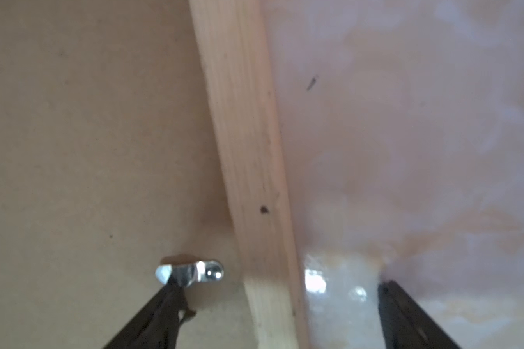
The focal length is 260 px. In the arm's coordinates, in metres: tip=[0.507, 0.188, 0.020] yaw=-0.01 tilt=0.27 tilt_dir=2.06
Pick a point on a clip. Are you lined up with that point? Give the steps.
Clip: pixel (190, 273)
Where the gripper would land: (275, 298)
Gap right in the picture ≈ -0.034 m
Gap up in the picture ≈ 0.002 m
Picture right, in the arm's axes = (cos(yaw), sin(yaw)) = (cos(-0.01), sin(-0.01)) = (1.000, -0.010)
Picture up, in the arm's axes = (-sin(yaw), cos(yaw)) = (0.010, 1.000)
Move = gap right × picture right + gap up × picture up = -0.034 × (1.000, -0.010) + 0.002 × (0.010, 1.000) = (-0.034, 0.002) m
Target = tip + move = (0.507, 0.188) + (-0.034, 0.002) = (0.473, 0.190) m
Distance to move = √((-0.034)² + 0.002²) = 0.034 m
Lined up (within 0.02 m)? 0.034 ≥ 0.02, so no
